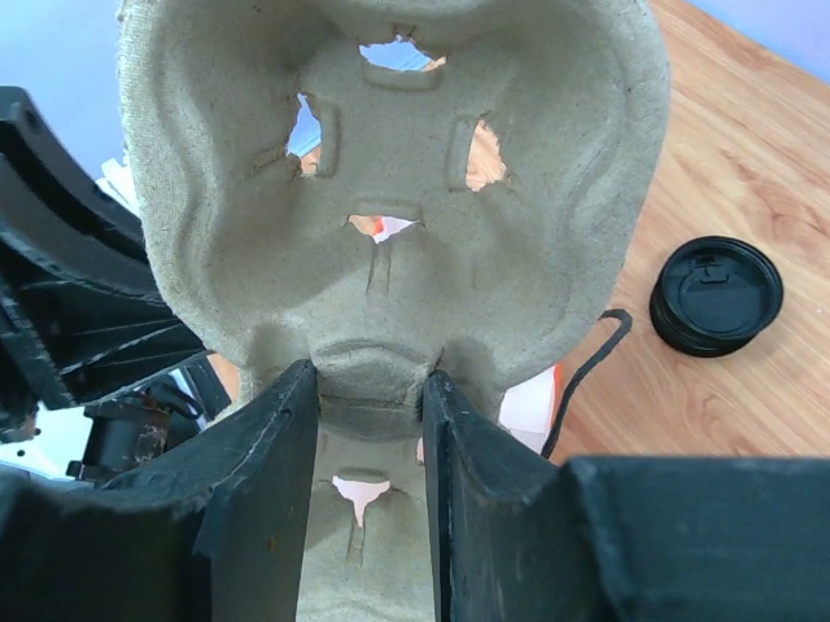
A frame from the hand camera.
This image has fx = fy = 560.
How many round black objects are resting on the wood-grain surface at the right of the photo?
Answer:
There is one round black object on the wood-grain surface.
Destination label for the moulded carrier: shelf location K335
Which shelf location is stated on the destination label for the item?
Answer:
The stated shelf location is K335.
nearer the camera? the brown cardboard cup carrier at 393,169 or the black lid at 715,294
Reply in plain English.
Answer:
Of the brown cardboard cup carrier at 393,169 and the black lid at 715,294, the shallower in depth is the brown cardboard cup carrier.
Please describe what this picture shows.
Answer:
A dark gripper holds a greyish moulded-pulp carrier with several torn openings above a wood-grain table, on which a round black object rests, while another black mechanical device is visible at the left.
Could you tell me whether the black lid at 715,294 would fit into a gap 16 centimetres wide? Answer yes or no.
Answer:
Yes
